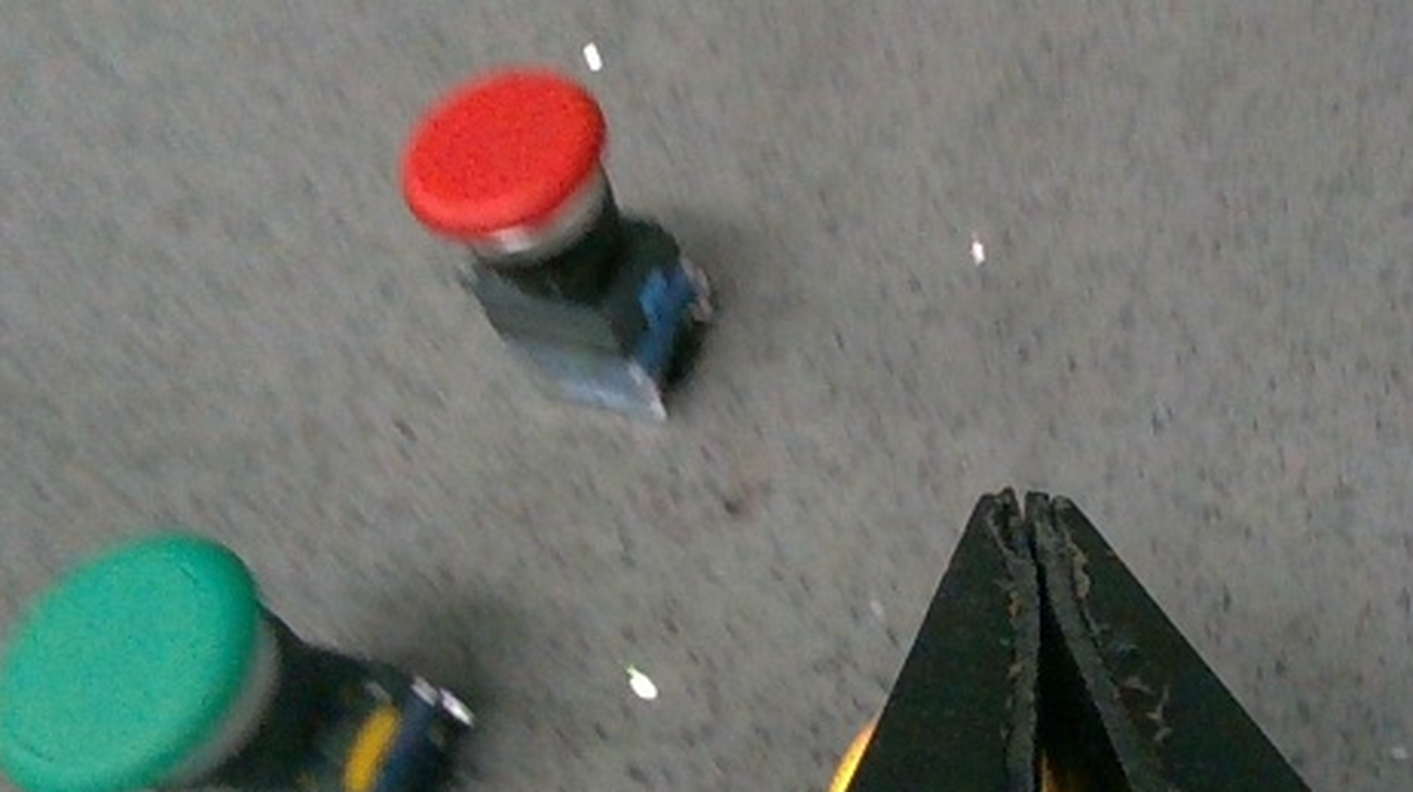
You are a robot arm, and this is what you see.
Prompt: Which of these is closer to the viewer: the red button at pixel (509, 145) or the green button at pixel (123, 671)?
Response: The nearer one is the green button.

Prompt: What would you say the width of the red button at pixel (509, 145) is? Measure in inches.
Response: It's about 1.4in across.

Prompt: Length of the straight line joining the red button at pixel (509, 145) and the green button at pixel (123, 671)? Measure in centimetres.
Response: It's about 10.3cm.

